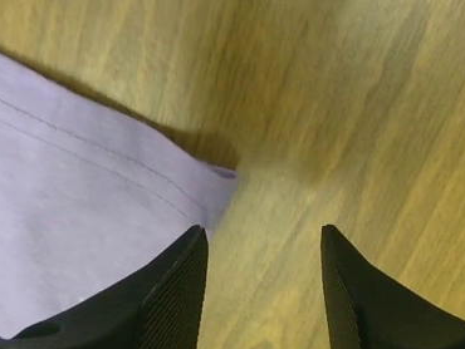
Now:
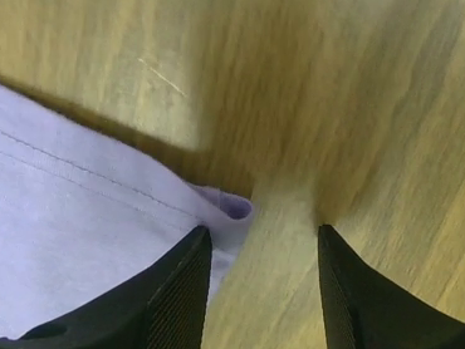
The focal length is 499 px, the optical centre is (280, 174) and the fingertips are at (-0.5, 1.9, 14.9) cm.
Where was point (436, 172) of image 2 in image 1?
[402, 153]
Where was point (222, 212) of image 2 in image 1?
[209, 183]
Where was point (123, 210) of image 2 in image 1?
[115, 179]
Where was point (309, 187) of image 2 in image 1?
[289, 163]
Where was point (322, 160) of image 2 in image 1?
[301, 138]
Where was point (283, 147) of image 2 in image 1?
[267, 125]
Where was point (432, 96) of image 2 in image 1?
[401, 84]
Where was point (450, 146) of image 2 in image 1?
[415, 129]
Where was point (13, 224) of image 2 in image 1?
[4, 192]
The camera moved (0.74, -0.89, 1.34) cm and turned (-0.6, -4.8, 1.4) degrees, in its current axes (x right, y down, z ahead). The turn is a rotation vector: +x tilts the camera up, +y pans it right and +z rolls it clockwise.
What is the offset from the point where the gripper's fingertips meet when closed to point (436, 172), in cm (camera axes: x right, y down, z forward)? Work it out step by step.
In image 1: (402, 153)
Lens distortion: small
With the camera's turn undone = (402, 153) rotated by (0.6, 4.8, -1.4) degrees = (447, 144)
Parallax in y = 144 - 172 = -28 px
Pixels from centre = 144 - 174 = -30 px
Depth = (focal length × move down - pixels from centre × move ahead) / parallax = (499 × (-0.89) - (-30) × 1.34) / (-28) = (-444.11 - (-40.2)) / (-28) = -403.91 / (-28) = 14.4 cm
Right of the camera = (x - centre x) × depth / focal length = (436 - 280) × 14.4 / 499 = 4.5 cm
Down from the camera = (y - centre y) × depth / focal length = (172 - 174) × 14.4 / 499 = -0.1 cm
From the fingertips = (right, down, depth) - fingertips = (4.5, -0.1, 14.4) - (-0.5, 1.9, 14.9) = (5.0, -2.0, -0.5) cm
Between the fingers? no
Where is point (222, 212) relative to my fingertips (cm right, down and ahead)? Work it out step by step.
In image 1: (209, 183)
Lens distortion: small
With the camera's turn undone = (209, 183) rotated by (0.6, 4.8, -1.4) degrees = (251, 179)
Parallax in y = 179 - 212 = -33 px
Pixels from centre = 179 - 174 = 5 px
Depth = (focal length × move down - pixels from centre × move ahead) / parallax = (499 × (-0.89) - 5 × 1.34) / (-33) = (-444.11 - 6.7) / (-33) = -450.81 / (-33) = 13.7 cm
Right of the camera = (x - centre x) × depth / focal length = (222 - 280) × 13.7 / 499 = -1.6 cm
Down from the camera = (y - centre y) × depth / focal length = (212 - 174) × 13.7 / 499 = 1.0 cm
From the fingertips = (right, down, depth) - fingertips = (-1.6, 1.0, 13.7) - (-0.5, 1.9, 14.9) = (-1.1, -0.9, -1.2) cm
Between the fingers? maybe
